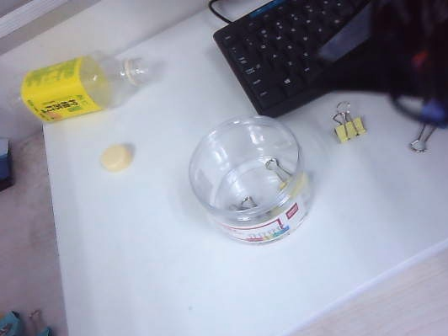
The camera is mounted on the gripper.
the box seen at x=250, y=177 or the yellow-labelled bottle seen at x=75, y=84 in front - the box
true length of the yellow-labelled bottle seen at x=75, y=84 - 6.9 in
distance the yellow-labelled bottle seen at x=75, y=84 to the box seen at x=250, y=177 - 9.8 in
